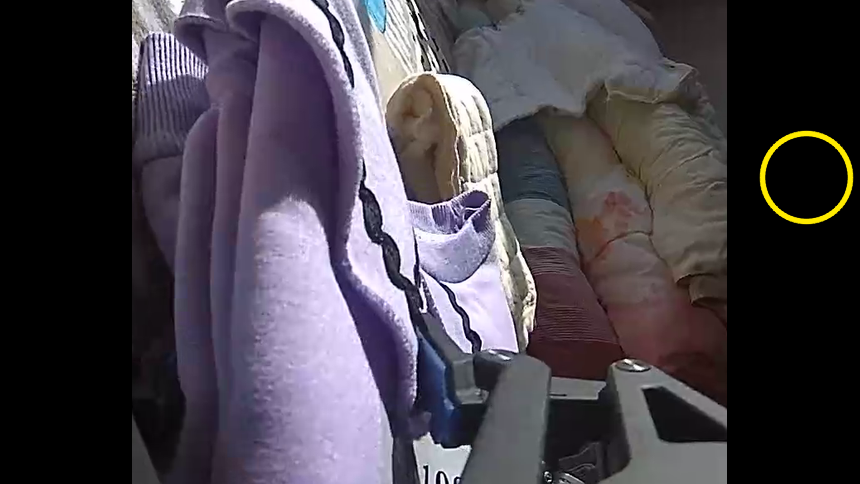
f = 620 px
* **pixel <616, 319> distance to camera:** 80cm.
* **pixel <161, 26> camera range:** 19cm.
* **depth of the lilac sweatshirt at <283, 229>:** 11cm.
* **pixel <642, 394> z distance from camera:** 9cm.
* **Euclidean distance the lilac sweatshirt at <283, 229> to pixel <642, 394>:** 7cm.
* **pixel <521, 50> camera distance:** 106cm.
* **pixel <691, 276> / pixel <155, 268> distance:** 75cm.
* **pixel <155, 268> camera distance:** 15cm.
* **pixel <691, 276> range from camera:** 77cm.
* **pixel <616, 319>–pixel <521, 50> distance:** 52cm.
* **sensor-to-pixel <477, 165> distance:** 51cm.
